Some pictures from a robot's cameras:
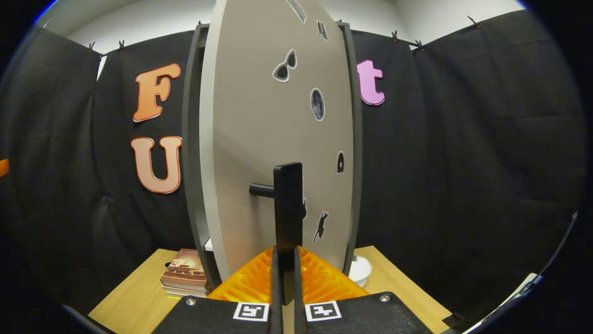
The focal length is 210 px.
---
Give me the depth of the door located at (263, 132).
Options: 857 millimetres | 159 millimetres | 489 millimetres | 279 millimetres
159 millimetres
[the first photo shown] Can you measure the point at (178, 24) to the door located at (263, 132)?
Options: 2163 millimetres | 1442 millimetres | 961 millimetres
1442 millimetres
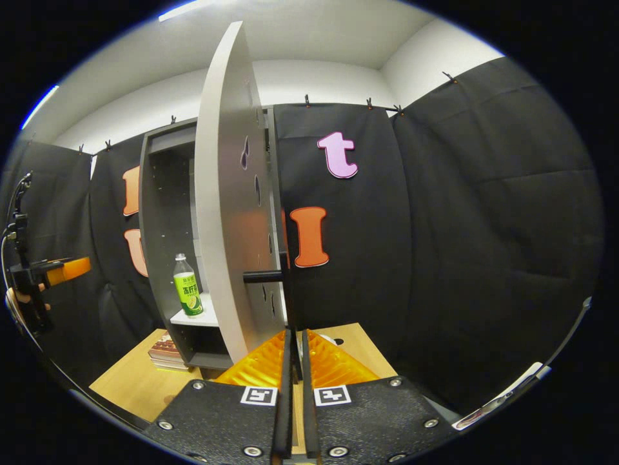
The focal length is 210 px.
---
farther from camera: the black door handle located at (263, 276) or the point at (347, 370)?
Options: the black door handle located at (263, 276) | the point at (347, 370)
the black door handle located at (263, 276)
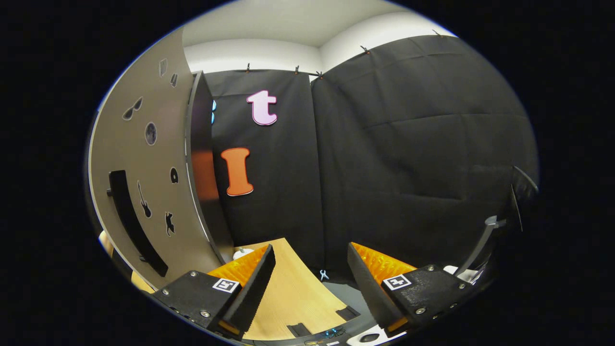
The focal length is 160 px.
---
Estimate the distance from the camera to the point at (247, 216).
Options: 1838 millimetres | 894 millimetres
894 millimetres
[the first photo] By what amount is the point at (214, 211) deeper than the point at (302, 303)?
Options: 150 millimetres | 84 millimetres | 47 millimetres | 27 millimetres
47 millimetres
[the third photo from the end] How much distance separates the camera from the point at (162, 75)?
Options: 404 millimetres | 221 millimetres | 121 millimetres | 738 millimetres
738 millimetres
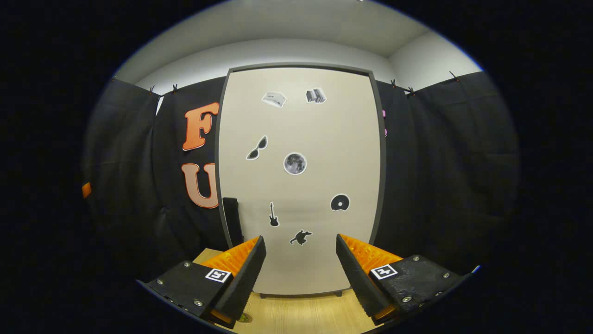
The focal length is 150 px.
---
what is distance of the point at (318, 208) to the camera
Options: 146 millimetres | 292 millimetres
292 millimetres
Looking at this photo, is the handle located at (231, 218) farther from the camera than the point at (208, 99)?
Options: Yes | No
No
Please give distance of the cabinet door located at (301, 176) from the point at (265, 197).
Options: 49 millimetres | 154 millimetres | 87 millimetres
87 millimetres
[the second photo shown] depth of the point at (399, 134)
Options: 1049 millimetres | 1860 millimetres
1049 millimetres
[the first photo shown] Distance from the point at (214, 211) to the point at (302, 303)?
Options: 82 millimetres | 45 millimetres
82 millimetres
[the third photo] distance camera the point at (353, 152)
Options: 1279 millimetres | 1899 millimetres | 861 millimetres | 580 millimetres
861 millimetres
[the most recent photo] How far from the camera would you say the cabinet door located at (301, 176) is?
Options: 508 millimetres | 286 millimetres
286 millimetres
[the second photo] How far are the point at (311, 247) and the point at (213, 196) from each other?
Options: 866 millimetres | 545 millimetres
866 millimetres
